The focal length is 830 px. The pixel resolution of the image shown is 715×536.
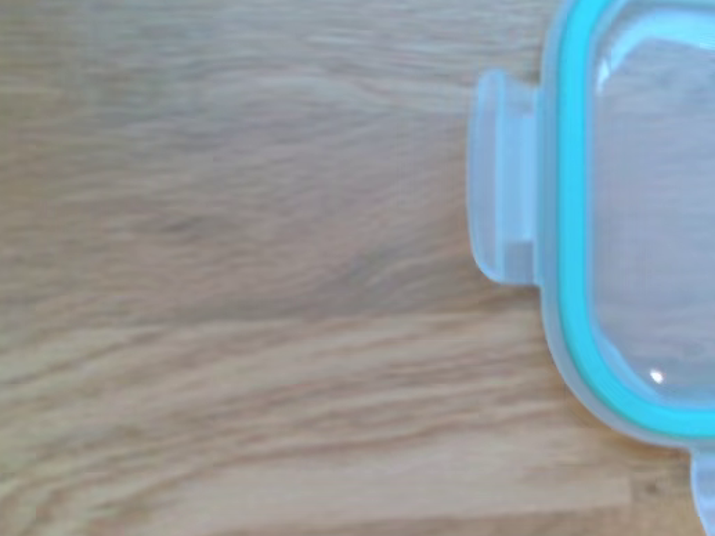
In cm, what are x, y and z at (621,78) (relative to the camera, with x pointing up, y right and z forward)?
(5.1, 7.1, 22.2)

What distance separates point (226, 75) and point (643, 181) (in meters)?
0.11

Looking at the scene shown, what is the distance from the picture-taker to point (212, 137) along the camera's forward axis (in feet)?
0.67

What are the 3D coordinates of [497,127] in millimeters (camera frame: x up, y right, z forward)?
(37, 37, 216)

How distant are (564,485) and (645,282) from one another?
0.190 feet

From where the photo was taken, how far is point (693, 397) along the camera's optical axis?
218 millimetres

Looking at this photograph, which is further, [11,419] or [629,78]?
[629,78]

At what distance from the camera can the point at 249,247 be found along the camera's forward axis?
0.20 meters

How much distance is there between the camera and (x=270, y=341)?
204 mm

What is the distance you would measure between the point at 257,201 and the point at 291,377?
0.04 meters

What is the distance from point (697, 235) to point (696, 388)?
0.136 feet

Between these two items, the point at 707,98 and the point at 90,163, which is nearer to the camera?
the point at 90,163

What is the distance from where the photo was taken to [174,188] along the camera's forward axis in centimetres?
20.3

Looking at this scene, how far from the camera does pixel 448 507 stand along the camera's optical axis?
0.679ft

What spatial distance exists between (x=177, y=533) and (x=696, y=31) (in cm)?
18.8

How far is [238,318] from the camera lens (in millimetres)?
203

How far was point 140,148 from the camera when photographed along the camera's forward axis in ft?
0.67

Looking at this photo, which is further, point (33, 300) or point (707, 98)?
point (707, 98)

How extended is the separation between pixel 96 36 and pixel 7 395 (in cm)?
8.6

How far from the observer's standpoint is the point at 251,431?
20.1cm

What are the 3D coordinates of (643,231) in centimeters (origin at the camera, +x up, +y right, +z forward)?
(1.0, 7.7, 22.0)
